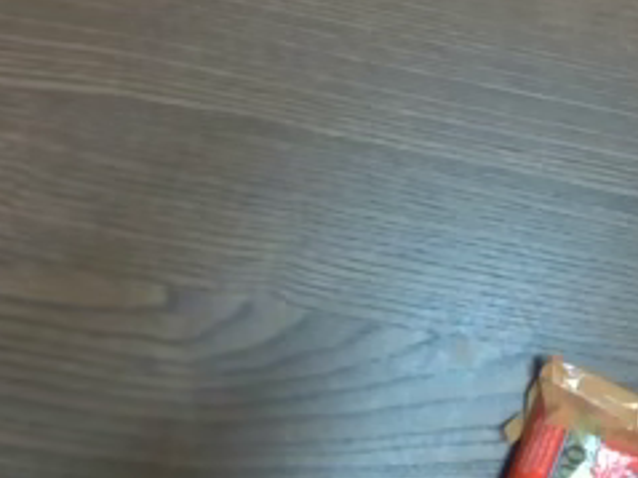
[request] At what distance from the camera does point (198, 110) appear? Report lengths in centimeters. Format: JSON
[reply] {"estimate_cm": 44.9}
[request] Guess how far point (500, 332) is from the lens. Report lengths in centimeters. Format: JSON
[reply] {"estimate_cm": 43.7}
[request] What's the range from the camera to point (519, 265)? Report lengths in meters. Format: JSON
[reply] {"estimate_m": 0.443}
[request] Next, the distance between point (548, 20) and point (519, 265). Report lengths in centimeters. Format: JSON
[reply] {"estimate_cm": 13.8}
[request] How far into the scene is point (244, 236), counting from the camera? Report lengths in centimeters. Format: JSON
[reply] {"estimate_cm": 43.9}
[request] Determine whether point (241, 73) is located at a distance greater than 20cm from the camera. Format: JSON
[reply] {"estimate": true}
